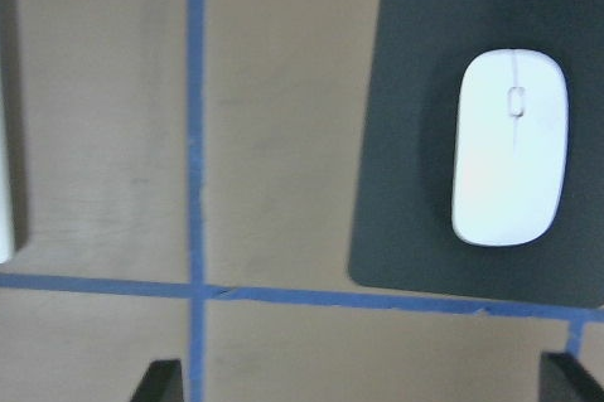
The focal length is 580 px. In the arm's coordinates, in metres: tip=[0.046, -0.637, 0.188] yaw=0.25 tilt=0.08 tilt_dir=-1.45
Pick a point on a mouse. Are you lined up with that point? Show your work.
Mouse: pixel (511, 137)
Where the gripper would land: (338, 200)
Offset right in the picture ~ 0.093 m
Offset up in the picture ~ 0.039 m
Picture right, in the arm's axes = (cos(yaw), sin(yaw)) = (cos(0.25), sin(0.25)) = (0.969, 0.247)
Picture up, in the arm's axes = (-sin(yaw), cos(yaw)) = (-0.247, 0.969)
Move = offset right * picture right + offset up * picture up = 0.093 * (0.969, 0.247) + 0.039 * (-0.247, 0.969) = (0.080, 0.061) m
Target = tip + move = (0.046, -0.637) + (0.080, 0.061) = (0.126, -0.576) m
Length of the move = sqrt(0.080**2 + 0.061**2) = 0.101 m
Lined up (within 0.02 m)? 0.101 >= 0.02, so no
